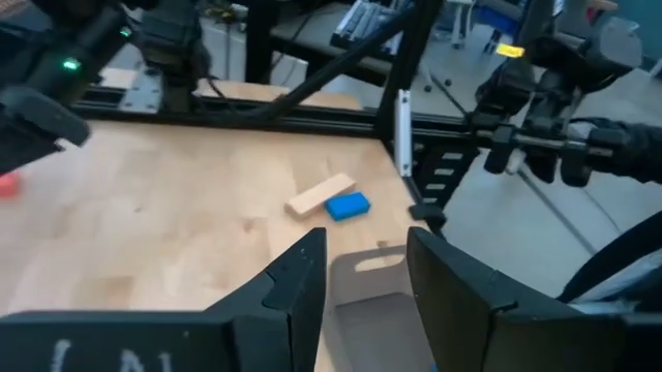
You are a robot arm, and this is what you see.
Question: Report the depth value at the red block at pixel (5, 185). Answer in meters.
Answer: 0.372 meters

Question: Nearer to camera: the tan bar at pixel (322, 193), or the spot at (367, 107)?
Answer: the tan bar at pixel (322, 193)

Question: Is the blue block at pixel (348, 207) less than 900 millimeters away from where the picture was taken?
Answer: yes

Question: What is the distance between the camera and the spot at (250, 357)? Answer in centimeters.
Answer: 4.1 centimeters

